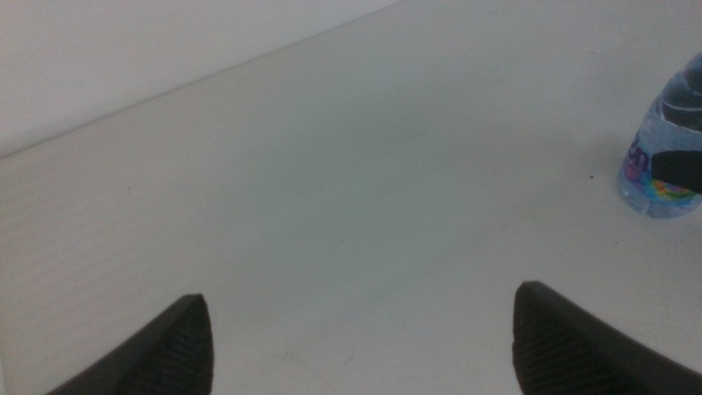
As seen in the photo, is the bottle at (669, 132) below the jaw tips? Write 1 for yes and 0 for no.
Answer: 0
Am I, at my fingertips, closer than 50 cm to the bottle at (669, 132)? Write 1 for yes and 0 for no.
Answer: 1
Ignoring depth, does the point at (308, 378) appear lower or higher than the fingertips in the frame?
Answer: lower
